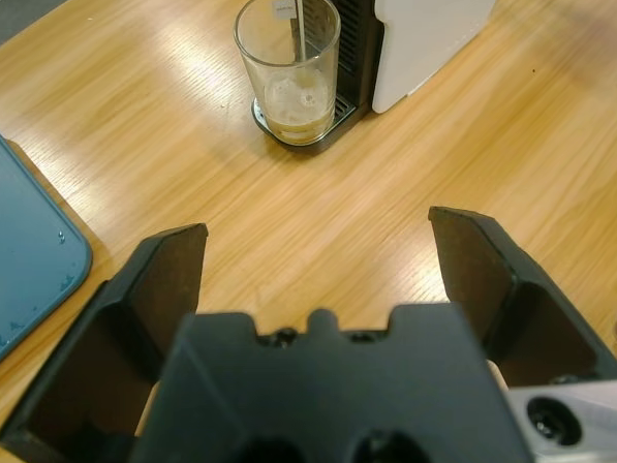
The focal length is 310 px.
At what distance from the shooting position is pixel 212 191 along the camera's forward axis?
0.970 feet

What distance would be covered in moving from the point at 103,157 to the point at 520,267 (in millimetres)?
362

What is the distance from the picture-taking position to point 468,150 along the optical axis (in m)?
0.294

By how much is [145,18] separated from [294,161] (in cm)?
27.2

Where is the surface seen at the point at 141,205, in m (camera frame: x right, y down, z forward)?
(-0.157, -0.024, 0.296)

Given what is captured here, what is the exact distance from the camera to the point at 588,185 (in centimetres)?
27.4

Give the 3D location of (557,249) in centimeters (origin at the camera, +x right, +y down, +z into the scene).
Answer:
(21.5, 1.5, 25.6)

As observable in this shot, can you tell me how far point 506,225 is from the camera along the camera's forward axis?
26.6cm

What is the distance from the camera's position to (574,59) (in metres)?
0.326

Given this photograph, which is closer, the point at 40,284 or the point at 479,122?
the point at 40,284

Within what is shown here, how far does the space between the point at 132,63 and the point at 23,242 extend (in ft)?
0.720

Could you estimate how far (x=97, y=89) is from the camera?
0.347 meters

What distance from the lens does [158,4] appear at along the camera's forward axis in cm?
38.8

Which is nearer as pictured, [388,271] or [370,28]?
[370,28]

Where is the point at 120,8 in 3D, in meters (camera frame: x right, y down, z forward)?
(-0.230, -0.272, 0.390)

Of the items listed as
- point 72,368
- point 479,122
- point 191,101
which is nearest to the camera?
point 72,368

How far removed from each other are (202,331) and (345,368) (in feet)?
0.088

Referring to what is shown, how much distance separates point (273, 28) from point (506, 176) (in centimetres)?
23.9

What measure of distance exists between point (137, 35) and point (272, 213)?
11.08 inches

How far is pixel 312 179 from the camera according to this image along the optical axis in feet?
0.963

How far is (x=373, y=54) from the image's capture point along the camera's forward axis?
0.243 meters

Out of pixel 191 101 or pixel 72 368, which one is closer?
pixel 72 368

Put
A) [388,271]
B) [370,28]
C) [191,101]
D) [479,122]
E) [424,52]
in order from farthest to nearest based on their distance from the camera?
[191,101], [479,122], [424,52], [388,271], [370,28]
